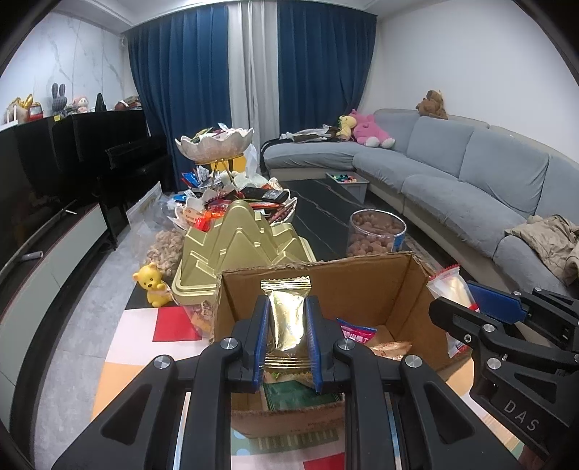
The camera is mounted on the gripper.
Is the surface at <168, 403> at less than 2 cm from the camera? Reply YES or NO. NO
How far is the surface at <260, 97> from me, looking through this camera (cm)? Around 208.7 cm
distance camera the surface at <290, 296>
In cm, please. Around 12.2 cm
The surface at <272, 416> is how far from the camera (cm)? Around 11.1 cm
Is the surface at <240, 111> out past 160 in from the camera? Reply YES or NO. NO
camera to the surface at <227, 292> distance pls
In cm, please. Around 23.3 cm
